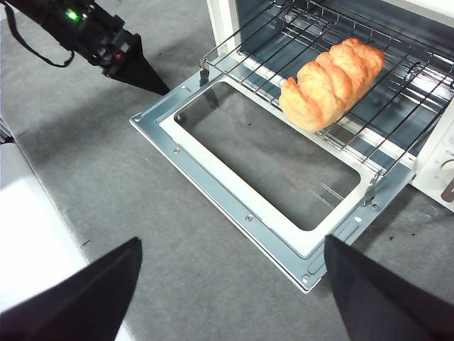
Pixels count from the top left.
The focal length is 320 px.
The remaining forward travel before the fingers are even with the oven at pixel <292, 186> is 23.6 centimetres.
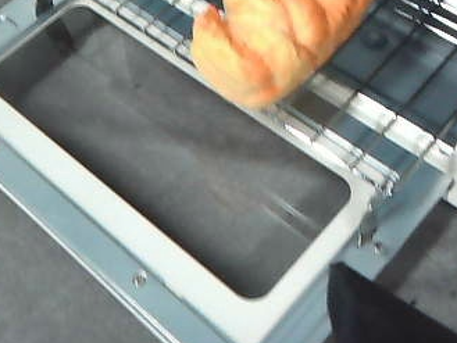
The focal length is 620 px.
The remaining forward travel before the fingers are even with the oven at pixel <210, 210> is 23.0 centimetres.
